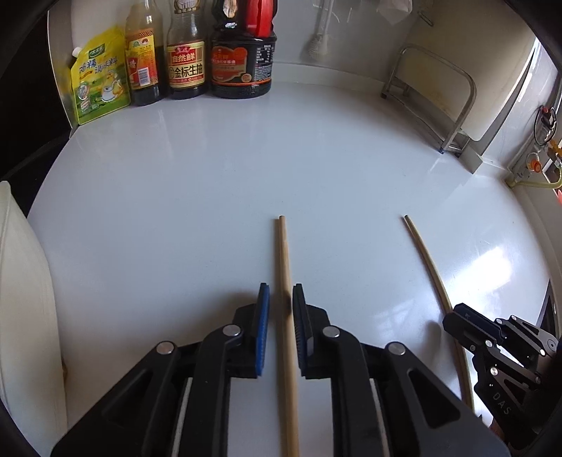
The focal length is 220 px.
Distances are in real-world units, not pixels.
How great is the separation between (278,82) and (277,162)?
0.857 feet

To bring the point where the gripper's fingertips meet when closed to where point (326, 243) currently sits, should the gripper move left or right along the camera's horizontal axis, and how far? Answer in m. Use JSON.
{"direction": "right", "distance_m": 0.035}

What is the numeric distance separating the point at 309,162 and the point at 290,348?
0.170m

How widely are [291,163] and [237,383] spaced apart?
0.191 m

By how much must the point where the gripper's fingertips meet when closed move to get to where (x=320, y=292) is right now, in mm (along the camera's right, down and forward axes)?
(27, 3, 9)

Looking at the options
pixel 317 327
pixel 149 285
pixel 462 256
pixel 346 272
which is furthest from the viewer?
pixel 462 256

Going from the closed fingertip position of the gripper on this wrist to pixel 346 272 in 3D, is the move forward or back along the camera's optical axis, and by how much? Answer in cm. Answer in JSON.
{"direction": "forward", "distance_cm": 1.9}

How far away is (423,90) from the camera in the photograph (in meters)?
0.283

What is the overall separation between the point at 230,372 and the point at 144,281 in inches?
4.00

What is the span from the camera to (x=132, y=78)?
209 mm

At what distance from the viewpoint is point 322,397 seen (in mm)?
103

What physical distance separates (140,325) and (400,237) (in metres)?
0.219

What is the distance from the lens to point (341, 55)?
1.013 ft

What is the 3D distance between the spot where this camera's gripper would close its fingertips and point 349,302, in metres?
0.050

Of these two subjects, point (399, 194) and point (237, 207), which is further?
point (399, 194)

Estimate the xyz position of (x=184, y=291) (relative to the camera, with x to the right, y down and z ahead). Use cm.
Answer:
(-6.3, 3.7, 12.7)

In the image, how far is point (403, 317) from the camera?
0.443ft

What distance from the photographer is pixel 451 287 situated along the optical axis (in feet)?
0.501

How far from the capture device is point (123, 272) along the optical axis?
0.126 metres

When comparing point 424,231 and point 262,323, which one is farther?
point 424,231

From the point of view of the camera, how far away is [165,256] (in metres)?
0.138

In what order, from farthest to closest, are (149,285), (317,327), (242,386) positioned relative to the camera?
(149,285) → (242,386) → (317,327)

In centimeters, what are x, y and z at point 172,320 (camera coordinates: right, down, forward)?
(-6.8, 5.3, 11.6)

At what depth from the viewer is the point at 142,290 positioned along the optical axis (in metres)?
0.122

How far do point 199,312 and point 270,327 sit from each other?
0.149 ft

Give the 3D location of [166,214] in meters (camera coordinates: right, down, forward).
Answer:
(-0.092, -0.017, 0.156)

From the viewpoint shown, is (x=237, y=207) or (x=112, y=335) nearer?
(x=112, y=335)
